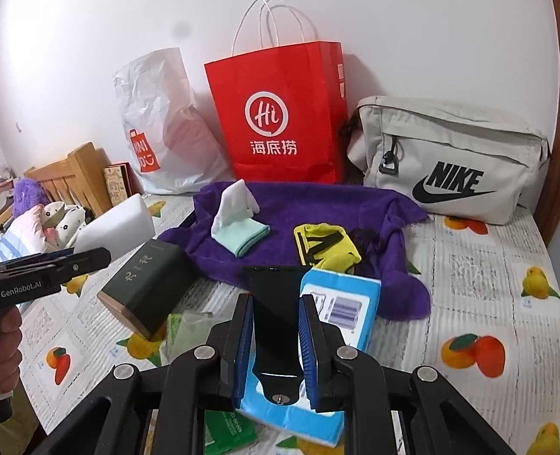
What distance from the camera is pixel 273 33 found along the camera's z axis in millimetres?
442

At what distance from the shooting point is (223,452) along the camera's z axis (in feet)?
0.561

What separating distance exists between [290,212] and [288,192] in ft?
0.132

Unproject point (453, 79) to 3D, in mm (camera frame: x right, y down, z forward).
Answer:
(329, -282, 365)

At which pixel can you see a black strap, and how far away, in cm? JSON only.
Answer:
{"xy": [275, 329], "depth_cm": 10.9}

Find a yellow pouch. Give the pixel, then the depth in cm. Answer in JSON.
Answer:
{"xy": [325, 247], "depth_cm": 34.7}

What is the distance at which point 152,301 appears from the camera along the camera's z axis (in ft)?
0.949

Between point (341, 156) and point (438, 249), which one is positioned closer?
point (438, 249)

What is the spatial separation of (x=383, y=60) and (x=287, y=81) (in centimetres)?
20.1

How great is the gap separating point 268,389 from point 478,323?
0.273 m

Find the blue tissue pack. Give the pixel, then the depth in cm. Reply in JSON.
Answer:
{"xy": [343, 303], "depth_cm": 22.9}

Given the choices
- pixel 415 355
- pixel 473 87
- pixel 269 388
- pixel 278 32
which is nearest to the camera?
pixel 269 388

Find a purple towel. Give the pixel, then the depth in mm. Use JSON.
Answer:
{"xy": [312, 208], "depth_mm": 454}

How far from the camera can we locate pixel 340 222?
1.359 ft

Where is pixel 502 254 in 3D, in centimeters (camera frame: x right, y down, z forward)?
(34.0, 3.8, 29.8)

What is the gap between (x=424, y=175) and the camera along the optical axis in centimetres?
36.4

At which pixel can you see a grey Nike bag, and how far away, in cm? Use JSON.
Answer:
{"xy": [451, 161], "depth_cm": 33.4}

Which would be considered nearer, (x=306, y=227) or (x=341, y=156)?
(x=306, y=227)

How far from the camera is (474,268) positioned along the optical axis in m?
0.295

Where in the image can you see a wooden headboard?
(72, 175)

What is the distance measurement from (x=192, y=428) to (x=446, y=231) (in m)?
0.430

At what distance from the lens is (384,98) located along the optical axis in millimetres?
358

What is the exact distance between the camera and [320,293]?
243 mm
